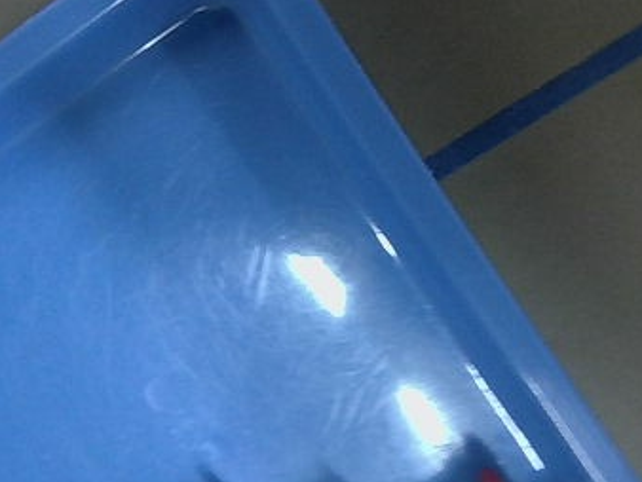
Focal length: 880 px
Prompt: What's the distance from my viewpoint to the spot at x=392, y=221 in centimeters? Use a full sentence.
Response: Looking through the camera, the spot at x=392, y=221 is about 32.6cm away.

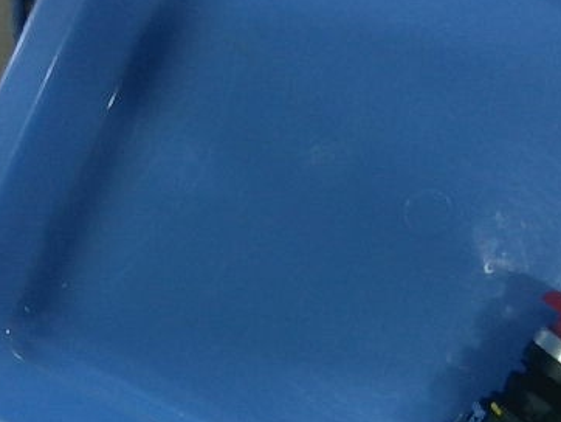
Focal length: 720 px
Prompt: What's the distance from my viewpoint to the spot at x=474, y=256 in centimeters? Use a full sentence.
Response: Looking through the camera, the spot at x=474, y=256 is about 24.2cm away.

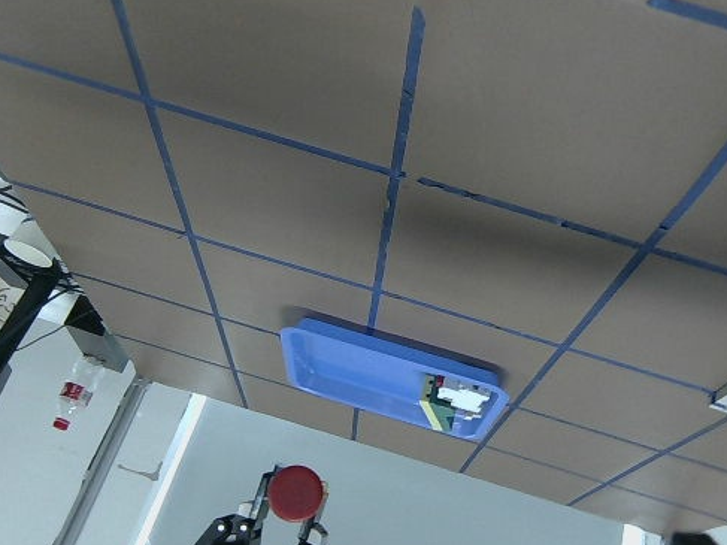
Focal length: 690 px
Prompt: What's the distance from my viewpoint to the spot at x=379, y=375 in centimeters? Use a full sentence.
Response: Looking through the camera, the spot at x=379, y=375 is about 108.8cm away.

